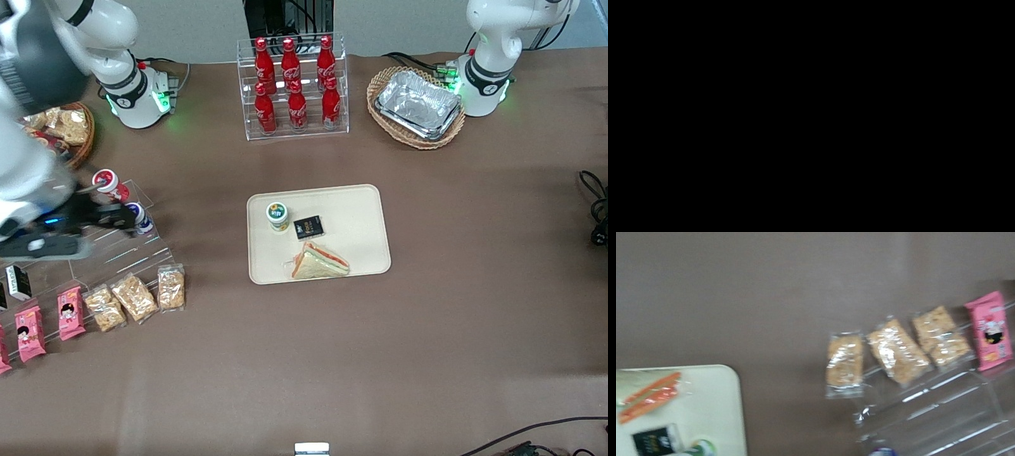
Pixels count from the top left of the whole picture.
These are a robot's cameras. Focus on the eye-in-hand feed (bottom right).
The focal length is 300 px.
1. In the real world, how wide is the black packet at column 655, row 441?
Looks like 2 inches.
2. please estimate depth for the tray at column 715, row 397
About 22 inches from the camera.
